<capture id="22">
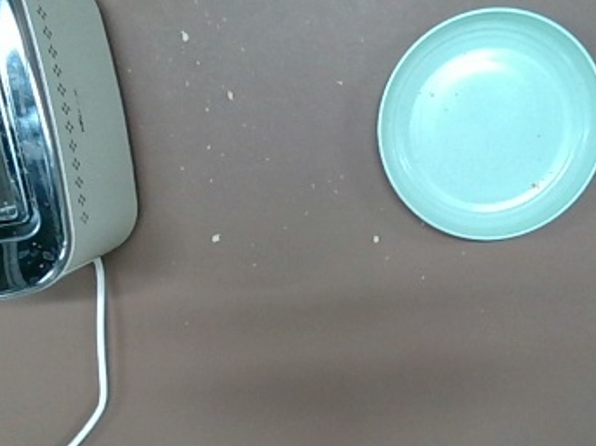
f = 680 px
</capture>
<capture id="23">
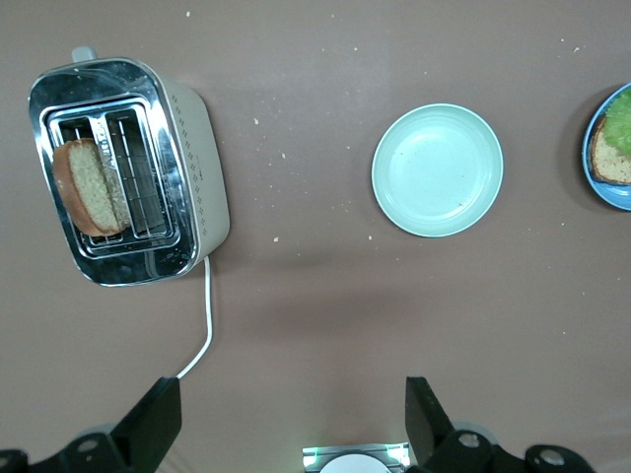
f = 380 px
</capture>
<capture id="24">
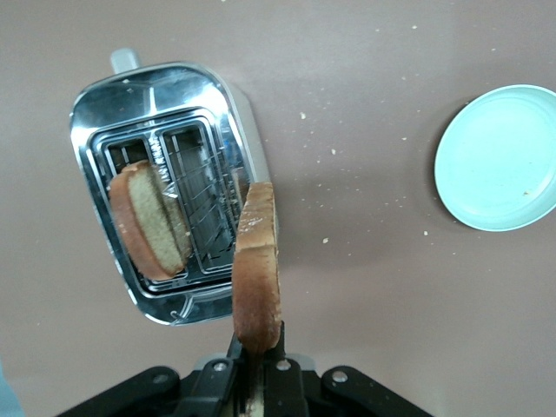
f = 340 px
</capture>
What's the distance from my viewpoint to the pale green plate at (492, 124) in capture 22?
Depth: 23.8 in.
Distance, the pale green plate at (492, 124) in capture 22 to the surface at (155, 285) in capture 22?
I'd say 13.8 in.
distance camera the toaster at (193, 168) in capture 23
Its depth is about 17.8 in.
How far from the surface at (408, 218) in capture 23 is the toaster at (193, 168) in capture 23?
Close to 13.0 in.
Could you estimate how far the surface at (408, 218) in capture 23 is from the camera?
The camera is 23.6 in from the surface at (408, 218) in capture 23.
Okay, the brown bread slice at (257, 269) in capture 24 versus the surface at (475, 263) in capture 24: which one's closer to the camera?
Looks like the brown bread slice at (257, 269) in capture 24.
